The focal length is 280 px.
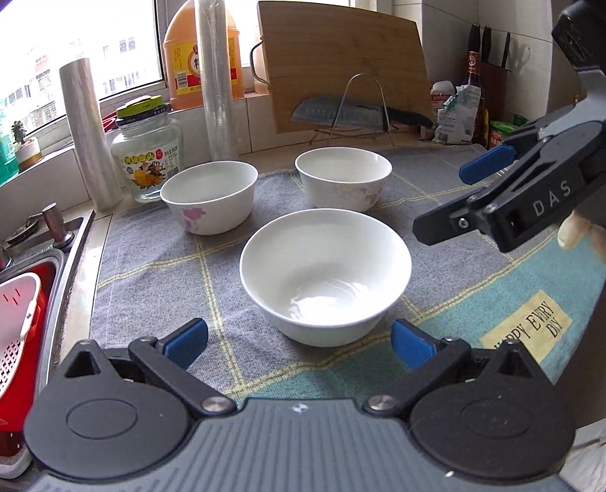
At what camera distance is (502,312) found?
198 millimetres

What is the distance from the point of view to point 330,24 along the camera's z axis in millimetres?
378

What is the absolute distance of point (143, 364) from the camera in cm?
7.8

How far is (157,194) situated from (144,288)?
0.637 ft

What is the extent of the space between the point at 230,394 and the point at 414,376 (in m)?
0.13

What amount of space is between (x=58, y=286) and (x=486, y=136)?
852 mm

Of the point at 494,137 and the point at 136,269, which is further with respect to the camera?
the point at 494,137

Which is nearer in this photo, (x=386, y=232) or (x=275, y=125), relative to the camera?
(x=386, y=232)

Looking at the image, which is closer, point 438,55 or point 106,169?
point 106,169

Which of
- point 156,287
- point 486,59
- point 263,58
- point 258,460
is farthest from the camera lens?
point 486,59

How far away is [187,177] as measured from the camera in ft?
1.03

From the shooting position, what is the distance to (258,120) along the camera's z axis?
18.82 inches

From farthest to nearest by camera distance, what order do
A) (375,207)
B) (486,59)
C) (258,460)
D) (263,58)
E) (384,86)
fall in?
1. (486,59)
2. (384,86)
3. (263,58)
4. (375,207)
5. (258,460)

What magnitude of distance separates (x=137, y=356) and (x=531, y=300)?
305mm

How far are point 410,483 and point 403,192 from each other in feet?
1.22

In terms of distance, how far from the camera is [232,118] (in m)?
0.40

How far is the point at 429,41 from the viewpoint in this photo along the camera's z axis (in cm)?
49.1

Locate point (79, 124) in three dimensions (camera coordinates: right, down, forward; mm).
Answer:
(-320, -187, 281)

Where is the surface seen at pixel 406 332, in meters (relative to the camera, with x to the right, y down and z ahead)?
(0.048, 0.036, 0.120)

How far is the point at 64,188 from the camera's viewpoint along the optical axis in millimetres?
372

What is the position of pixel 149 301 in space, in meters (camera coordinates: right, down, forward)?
(-0.134, 0.042, 0.223)

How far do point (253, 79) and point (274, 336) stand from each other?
522 mm

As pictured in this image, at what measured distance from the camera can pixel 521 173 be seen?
9.8 centimetres
